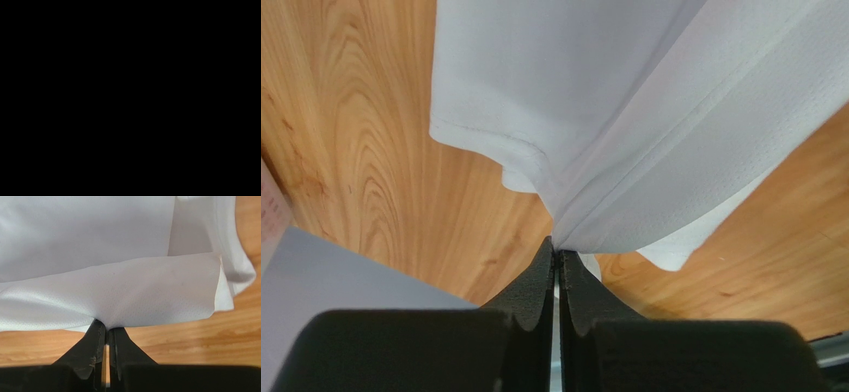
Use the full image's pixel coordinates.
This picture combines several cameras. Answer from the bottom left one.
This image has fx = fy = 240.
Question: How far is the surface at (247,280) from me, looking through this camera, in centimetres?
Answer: 21.8

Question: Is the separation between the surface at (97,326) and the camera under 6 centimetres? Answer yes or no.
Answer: No.

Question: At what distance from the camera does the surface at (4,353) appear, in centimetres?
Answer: 30.9

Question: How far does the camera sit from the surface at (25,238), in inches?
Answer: 8.0

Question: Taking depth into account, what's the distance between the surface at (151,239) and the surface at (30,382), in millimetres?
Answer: 179

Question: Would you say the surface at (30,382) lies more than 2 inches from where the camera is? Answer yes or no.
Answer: No.

